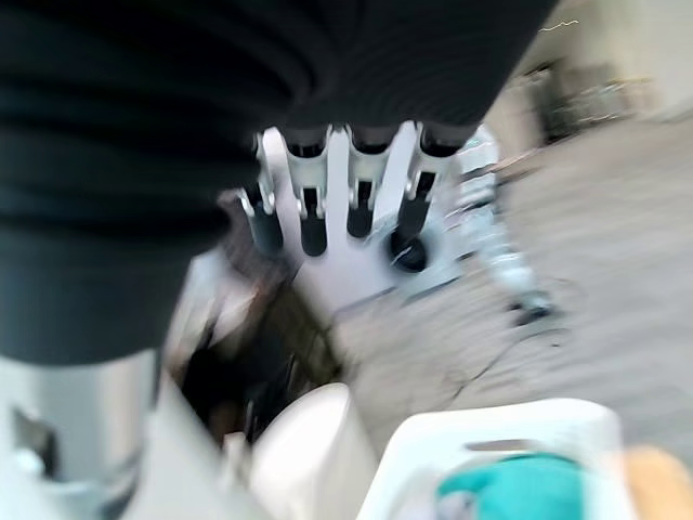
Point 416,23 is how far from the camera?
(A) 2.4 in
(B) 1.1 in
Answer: (A)
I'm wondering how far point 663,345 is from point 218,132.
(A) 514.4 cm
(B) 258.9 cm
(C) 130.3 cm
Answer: (C)
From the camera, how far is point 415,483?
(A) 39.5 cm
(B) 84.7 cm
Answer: (A)
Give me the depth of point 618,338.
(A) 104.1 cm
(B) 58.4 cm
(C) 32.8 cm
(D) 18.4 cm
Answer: (A)
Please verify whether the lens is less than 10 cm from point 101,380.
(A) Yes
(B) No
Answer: (A)
